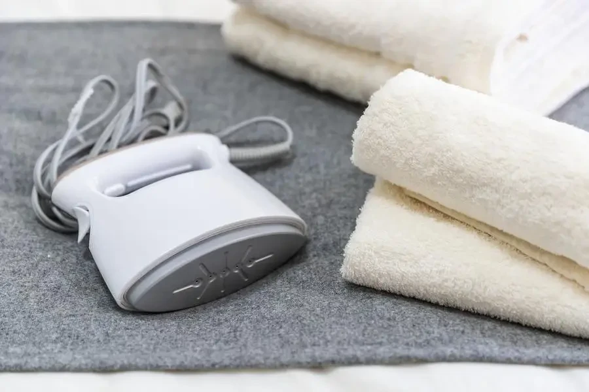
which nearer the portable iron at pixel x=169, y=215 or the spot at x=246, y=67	the portable iron at pixel x=169, y=215
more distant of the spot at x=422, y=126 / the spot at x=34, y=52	the spot at x=34, y=52
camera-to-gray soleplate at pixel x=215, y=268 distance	656 mm
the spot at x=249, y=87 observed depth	935 mm
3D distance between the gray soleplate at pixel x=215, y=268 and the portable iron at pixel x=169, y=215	51 mm
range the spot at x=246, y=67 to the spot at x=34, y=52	227 mm
